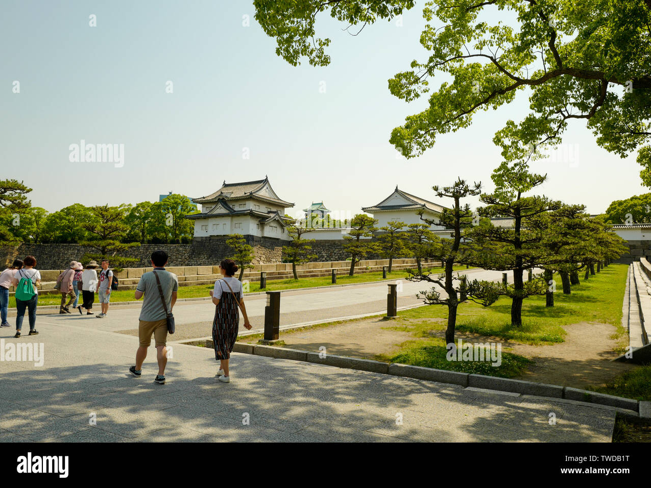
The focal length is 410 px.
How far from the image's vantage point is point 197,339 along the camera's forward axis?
8.68 meters

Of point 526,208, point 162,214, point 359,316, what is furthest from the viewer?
point 162,214

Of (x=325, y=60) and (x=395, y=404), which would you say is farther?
(x=325, y=60)

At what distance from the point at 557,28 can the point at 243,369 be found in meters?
8.55

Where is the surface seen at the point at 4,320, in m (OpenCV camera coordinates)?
(-7.63, 1.83, 9.67)

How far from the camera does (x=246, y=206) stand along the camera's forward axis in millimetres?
46356

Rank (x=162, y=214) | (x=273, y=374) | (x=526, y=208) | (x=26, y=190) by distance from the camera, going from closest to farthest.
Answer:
(x=273, y=374)
(x=526, y=208)
(x=26, y=190)
(x=162, y=214)

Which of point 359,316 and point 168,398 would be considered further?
point 359,316

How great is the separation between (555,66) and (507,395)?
6.70 m

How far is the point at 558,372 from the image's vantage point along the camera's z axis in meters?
6.20

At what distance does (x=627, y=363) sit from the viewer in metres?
6.75

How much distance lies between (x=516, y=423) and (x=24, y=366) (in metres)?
6.62

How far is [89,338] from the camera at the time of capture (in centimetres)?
863

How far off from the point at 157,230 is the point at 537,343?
48.0 metres

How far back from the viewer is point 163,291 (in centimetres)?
535

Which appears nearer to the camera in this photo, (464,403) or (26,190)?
(464,403)

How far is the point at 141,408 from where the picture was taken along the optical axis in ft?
14.1

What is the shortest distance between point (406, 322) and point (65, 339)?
26.9ft

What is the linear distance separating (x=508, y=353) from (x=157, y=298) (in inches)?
226

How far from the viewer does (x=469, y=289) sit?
742cm

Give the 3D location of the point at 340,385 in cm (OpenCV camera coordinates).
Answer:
(20, 192, 558)

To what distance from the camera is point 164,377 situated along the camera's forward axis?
17.5 ft

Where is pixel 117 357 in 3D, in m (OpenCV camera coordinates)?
(-3.52, 1.92, 6.91)
